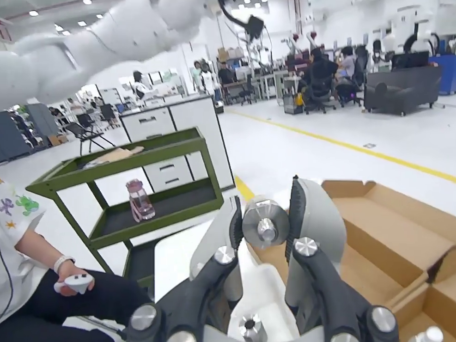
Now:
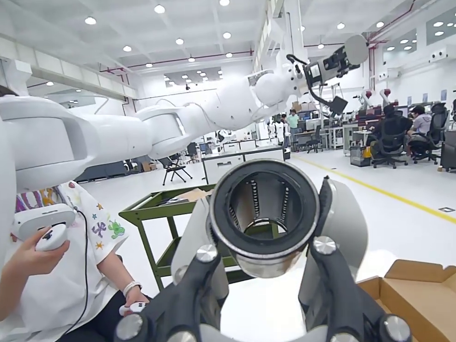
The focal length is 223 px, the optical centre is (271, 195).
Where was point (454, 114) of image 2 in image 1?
[374, 56]
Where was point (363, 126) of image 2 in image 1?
[293, 72]
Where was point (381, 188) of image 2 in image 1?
[315, 134]
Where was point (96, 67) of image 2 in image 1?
out of view
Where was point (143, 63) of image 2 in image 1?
[26, 11]
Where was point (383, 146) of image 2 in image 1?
[313, 92]
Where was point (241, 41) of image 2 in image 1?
out of view
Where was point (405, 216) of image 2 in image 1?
[337, 156]
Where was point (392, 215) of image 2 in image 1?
[326, 157]
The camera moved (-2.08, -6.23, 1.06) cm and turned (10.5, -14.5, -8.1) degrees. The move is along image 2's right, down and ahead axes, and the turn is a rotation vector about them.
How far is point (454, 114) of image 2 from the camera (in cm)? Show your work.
Same point in image 1: (374, 56)
Lens distortion: too large to triangulate
Depth ≈ 328.0 cm
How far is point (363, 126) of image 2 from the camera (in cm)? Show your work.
Same point in image 1: (293, 72)
Lens distortion: small
With the camera's turn undone = (293, 72) rotated by (-10.5, 14.5, 8.1) degrees = (363, 123)
Shift in y = 123 - 126 = -3 px, too small to triangulate
Depth ≈ 453.7 cm
